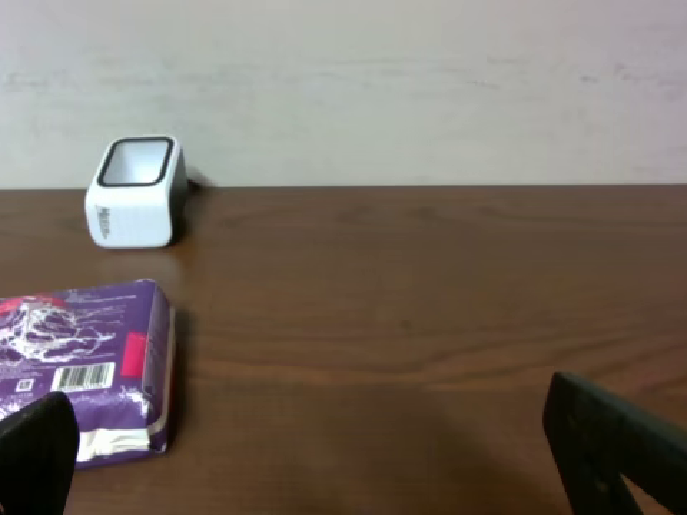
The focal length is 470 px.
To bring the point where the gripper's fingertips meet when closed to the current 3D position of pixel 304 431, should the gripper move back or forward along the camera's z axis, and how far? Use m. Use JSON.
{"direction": "forward", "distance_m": 0.196}

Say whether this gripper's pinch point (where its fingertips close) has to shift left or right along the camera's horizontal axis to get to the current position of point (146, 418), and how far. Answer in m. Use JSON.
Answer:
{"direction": "left", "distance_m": 0.100}

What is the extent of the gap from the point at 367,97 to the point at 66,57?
0.367 m

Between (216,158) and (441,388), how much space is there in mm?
422

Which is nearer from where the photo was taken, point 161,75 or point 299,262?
point 299,262

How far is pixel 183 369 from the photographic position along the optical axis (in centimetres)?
33.2

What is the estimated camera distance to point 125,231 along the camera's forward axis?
1.516 feet

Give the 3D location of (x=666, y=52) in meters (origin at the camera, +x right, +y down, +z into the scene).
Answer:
(0.353, -0.226, 0.542)

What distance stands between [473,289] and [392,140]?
0.246m

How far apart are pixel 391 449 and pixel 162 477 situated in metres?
0.135

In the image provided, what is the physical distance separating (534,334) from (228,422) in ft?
0.788

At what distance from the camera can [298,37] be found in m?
0.524

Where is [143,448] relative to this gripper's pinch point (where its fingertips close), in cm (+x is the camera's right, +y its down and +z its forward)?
(-10.7, 7.7, 16.5)

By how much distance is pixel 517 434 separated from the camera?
0.294 metres

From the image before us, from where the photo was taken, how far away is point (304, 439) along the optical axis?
285mm

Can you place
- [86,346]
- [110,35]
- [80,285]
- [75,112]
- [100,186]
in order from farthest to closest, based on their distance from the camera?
[75,112] → [110,35] → [100,186] → [80,285] → [86,346]

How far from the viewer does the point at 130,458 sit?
0.264 metres

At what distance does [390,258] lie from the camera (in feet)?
1.535

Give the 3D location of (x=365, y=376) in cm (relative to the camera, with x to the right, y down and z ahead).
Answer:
(1.5, 8.4, 33.1)

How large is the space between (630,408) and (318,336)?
297 millimetres

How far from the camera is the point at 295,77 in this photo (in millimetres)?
547

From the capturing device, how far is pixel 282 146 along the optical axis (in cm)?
59.1

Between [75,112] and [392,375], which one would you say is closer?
[392,375]

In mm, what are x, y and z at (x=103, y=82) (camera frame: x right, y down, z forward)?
(-296, -217, 545)

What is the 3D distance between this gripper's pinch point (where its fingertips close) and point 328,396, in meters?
0.228

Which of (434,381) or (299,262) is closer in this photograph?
(434,381)

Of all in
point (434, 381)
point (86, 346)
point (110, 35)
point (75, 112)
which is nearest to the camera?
point (86, 346)
